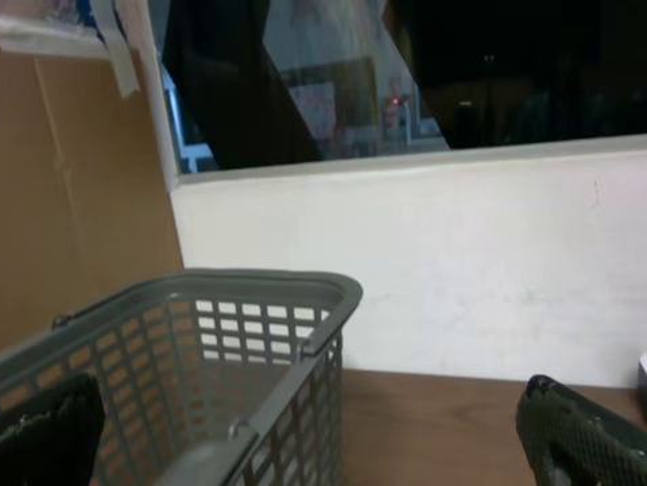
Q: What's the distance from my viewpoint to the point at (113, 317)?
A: Maybe 48.8 centimeters.
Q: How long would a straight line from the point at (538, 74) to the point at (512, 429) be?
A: Looks like 51.2 centimeters.
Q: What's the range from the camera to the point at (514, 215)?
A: Depth: 67.0 centimeters.
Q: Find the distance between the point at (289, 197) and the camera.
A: Looks like 76.6 centimeters.
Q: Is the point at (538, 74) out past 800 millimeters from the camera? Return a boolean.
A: False
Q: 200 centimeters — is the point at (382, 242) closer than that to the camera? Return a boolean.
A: True
